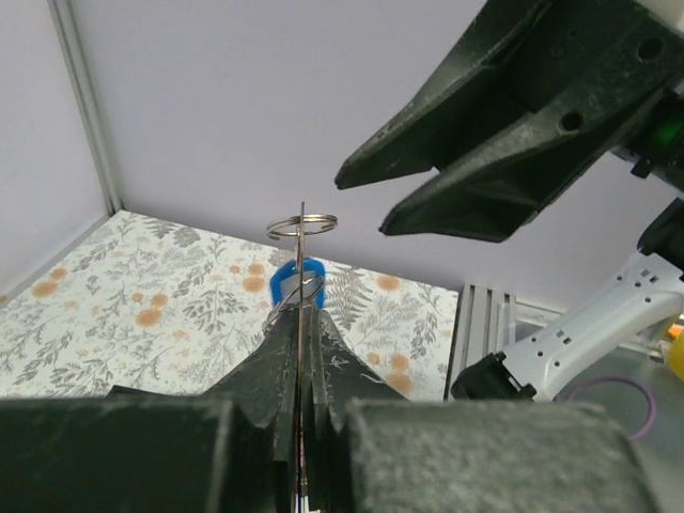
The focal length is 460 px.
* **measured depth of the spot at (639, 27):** 16.7 centimeters
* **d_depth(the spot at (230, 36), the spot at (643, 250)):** 19.5 centimeters
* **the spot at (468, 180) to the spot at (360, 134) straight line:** 57.4 centimeters
